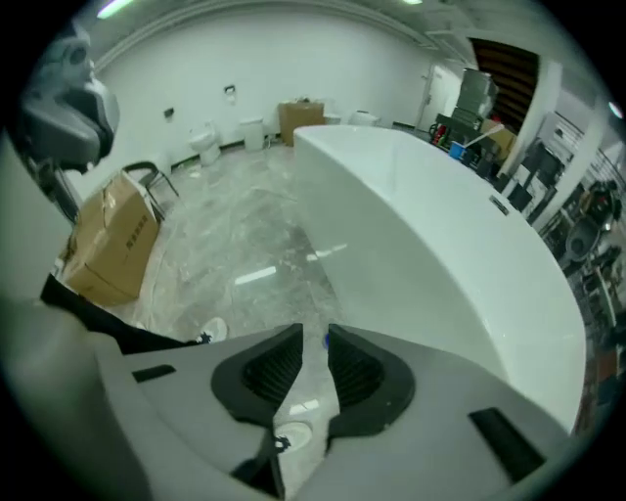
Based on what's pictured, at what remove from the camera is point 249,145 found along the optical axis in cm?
195.8

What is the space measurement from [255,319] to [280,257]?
35.5cm

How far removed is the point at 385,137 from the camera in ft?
2.254

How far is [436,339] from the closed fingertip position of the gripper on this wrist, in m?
0.240

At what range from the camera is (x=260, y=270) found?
780 mm

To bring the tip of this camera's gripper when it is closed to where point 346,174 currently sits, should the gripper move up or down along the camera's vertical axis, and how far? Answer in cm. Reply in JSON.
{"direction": "up", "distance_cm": 22.5}

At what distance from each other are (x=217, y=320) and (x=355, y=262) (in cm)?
69.8

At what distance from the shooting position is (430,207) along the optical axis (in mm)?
659

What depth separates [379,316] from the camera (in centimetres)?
35.3

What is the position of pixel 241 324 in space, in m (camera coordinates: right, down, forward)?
(-0.347, 0.343, 0.611)

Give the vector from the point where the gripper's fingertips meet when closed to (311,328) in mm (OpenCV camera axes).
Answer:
(-7, 288, 504)

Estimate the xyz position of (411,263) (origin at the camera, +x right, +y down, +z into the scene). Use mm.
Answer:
(154, 19, 210)

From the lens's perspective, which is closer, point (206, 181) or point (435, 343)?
point (435, 343)

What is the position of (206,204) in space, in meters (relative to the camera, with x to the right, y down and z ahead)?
(-1.013, -0.447, 1.170)

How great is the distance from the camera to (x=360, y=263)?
0.378 metres

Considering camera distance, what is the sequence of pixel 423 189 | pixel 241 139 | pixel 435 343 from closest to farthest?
pixel 435 343, pixel 423 189, pixel 241 139

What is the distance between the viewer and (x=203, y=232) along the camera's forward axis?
957 mm

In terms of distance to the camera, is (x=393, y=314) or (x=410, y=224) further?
(x=393, y=314)

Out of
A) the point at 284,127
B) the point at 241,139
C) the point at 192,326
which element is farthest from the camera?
the point at 241,139

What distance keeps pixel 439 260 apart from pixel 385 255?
111 mm

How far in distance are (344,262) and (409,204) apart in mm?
646

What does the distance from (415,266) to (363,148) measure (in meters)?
0.771

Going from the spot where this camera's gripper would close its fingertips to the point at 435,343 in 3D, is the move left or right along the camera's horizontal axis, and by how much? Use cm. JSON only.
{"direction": "right", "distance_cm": 21.2}

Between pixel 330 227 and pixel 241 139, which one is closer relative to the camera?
pixel 330 227

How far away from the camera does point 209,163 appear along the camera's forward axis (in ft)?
5.908

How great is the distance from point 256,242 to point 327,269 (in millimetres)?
490

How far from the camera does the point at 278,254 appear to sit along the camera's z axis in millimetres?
840
